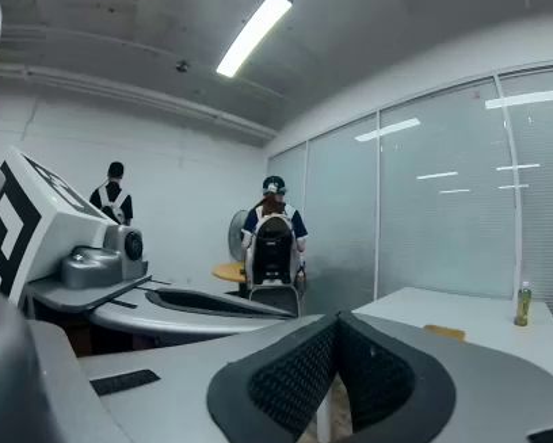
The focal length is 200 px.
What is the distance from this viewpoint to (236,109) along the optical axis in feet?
10.675

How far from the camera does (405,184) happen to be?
1392 millimetres

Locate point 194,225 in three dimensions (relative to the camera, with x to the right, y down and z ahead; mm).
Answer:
(-1230, 63, 3110)

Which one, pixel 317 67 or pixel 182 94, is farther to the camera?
pixel 182 94

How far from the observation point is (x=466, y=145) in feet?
3.194

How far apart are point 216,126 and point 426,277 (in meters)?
3.564

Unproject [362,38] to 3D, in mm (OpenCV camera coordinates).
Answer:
(911, -2276, 1834)

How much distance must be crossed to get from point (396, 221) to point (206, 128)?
3.153m

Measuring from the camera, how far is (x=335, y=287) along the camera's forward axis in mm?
1965

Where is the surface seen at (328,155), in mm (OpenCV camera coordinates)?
(569, -759, 2195)

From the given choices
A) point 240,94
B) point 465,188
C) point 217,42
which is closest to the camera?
point 465,188

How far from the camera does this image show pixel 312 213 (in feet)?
7.713

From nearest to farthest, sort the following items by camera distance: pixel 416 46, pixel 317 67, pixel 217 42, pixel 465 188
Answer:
pixel 465 188 → pixel 416 46 → pixel 217 42 → pixel 317 67

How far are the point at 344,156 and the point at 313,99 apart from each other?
1.172 m

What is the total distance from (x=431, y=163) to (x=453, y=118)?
0.401 metres

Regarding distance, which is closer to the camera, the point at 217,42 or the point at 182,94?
the point at 217,42

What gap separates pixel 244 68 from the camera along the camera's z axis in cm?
284.5

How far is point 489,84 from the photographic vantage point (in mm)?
774

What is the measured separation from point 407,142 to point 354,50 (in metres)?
1.590

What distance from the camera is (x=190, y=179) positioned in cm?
311.1

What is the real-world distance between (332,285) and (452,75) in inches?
88.56

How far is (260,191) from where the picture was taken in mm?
3528

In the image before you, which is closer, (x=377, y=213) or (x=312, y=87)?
(x=377, y=213)
